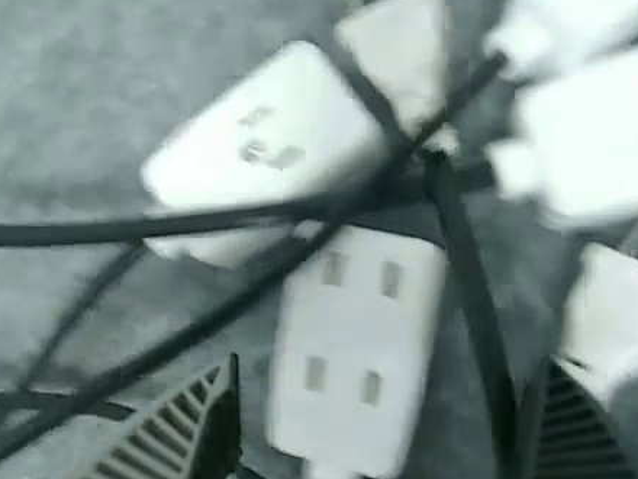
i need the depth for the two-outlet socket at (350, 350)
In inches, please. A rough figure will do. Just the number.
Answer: 5
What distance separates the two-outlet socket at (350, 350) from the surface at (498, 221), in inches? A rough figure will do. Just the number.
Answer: 2
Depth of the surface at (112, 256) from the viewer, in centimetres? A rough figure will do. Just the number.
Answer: 17
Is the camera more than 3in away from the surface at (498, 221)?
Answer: Yes
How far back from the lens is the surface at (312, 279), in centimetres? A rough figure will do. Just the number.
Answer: 14
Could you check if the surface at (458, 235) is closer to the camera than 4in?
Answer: No
